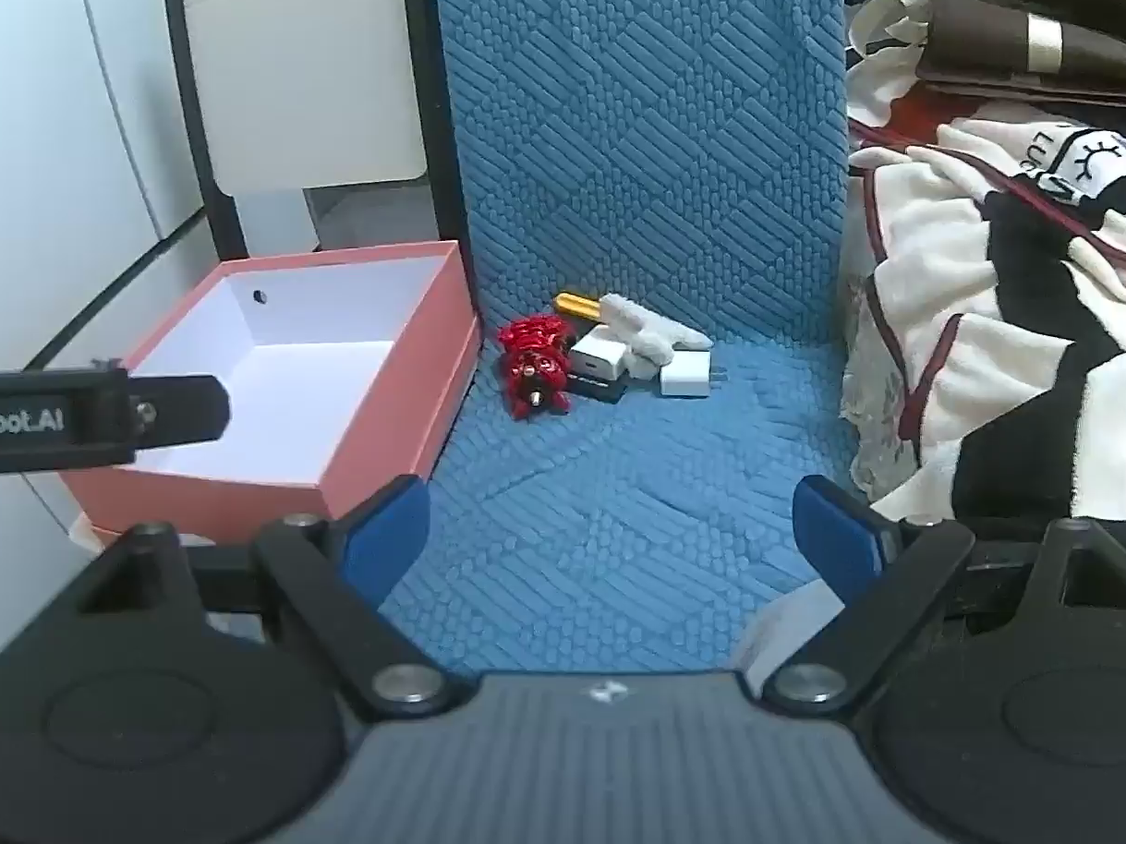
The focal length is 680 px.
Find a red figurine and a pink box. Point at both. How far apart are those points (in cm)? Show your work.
Red figurine: pixel (536, 344), depth ≈ 62.0 cm
Pink box: pixel (346, 356), depth ≈ 72.1 cm
Difference in the image plane ≈ 23.0 cm
Depth difference = 72.1 − 62.0 = 10.1 cm
Straight-line distance = √(difference in the image plane² + depth difference²) = √(23.0² + 10.1²) = 25.1 cm
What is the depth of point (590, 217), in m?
0.620
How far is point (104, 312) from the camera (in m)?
0.720
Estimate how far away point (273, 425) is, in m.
0.642
